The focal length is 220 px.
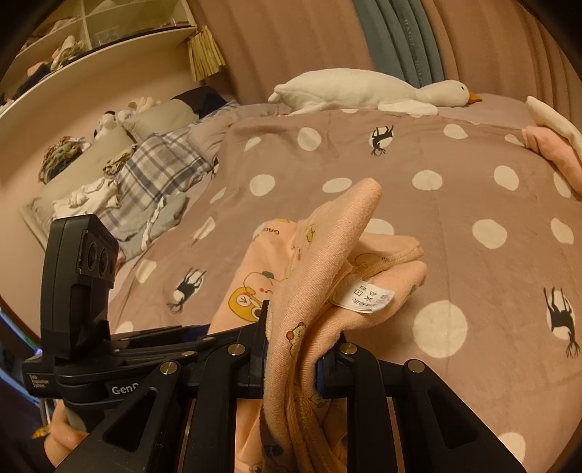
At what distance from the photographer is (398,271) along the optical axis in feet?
0.35

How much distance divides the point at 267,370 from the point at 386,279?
7.0 centimetres

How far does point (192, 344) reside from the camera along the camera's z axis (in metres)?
0.10

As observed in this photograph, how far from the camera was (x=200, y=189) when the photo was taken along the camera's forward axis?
80.0 cm

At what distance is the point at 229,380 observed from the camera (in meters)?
0.06

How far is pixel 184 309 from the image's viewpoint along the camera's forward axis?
1.125 ft

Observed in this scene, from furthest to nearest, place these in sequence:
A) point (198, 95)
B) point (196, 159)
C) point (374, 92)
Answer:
1. point (198, 95)
2. point (196, 159)
3. point (374, 92)

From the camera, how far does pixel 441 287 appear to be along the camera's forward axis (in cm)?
22.5

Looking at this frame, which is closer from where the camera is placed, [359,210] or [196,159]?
[359,210]

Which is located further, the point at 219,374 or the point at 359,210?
the point at 359,210

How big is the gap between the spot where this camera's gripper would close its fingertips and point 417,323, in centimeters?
16.4

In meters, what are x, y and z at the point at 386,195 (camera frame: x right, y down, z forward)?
(0.187, -0.107, 0.400)

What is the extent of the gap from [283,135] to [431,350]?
607 mm

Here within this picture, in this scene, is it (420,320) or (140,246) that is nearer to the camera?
(420,320)

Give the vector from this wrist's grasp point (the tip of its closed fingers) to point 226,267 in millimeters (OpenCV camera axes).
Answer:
(-115, -6, 263)

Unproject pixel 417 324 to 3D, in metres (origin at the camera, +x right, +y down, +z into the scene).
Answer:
(0.138, 0.080, 0.208)

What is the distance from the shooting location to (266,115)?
101.7 cm

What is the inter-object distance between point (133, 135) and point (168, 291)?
45.01 inches

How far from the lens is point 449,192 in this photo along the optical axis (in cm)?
34.2

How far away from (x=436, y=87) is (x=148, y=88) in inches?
65.13

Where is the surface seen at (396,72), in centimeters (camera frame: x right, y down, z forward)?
(56.0, -94.1, 80.8)

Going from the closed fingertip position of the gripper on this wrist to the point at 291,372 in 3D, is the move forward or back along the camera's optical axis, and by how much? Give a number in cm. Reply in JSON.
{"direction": "back", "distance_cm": 5.8}

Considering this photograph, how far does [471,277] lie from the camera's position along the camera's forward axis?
213mm

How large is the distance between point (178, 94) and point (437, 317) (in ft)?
5.88

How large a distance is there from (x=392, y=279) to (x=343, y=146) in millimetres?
525

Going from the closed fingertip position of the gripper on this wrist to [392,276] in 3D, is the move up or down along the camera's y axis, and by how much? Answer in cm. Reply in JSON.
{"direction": "up", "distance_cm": 2.3}

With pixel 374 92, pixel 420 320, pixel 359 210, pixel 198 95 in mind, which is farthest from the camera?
pixel 198 95
